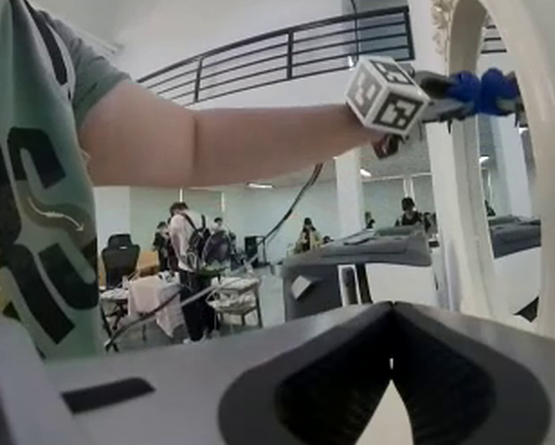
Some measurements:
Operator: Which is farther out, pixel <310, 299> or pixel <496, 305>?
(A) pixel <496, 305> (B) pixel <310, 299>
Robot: (B)
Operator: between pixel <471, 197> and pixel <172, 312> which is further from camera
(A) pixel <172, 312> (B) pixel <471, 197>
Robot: (A)
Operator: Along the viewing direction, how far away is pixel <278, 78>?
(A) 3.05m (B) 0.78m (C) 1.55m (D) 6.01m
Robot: (A)
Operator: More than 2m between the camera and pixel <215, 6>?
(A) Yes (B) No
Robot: (A)
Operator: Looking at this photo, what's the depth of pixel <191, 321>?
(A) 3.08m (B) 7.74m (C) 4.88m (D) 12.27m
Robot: (A)
